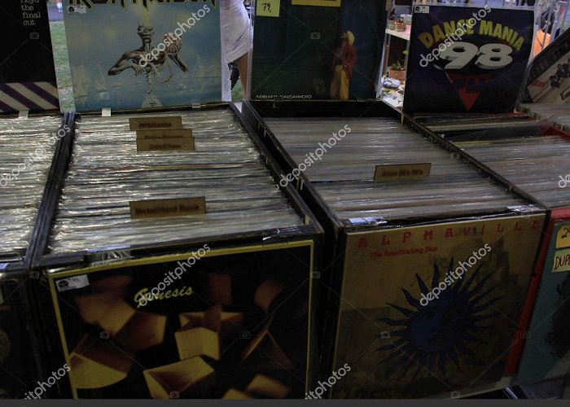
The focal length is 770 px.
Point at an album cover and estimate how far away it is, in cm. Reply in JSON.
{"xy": [190, 324], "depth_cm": 100.1}
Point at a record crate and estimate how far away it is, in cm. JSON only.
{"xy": [404, 249], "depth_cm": 106.0}
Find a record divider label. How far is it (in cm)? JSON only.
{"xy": [167, 207], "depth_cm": 104.5}
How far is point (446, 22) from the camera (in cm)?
147.1
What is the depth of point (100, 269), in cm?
93.6
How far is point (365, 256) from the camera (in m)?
1.04
